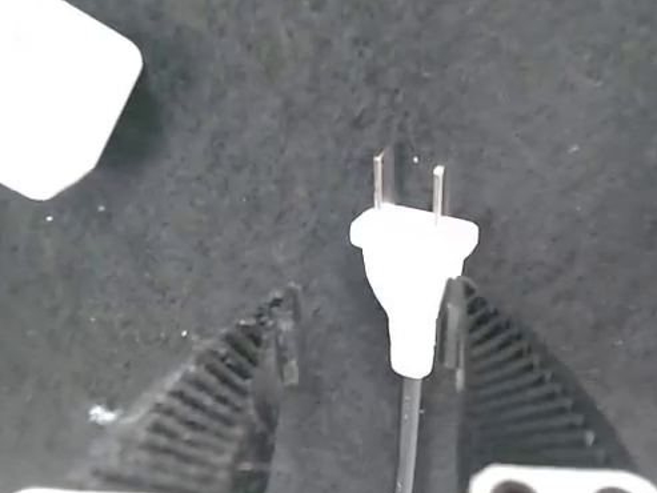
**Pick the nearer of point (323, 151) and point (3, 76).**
point (3, 76)

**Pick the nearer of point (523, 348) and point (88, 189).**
point (523, 348)

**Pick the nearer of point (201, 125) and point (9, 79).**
point (9, 79)

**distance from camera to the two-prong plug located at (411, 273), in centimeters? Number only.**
11.3

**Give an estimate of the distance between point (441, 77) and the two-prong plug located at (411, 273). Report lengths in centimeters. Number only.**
3.9

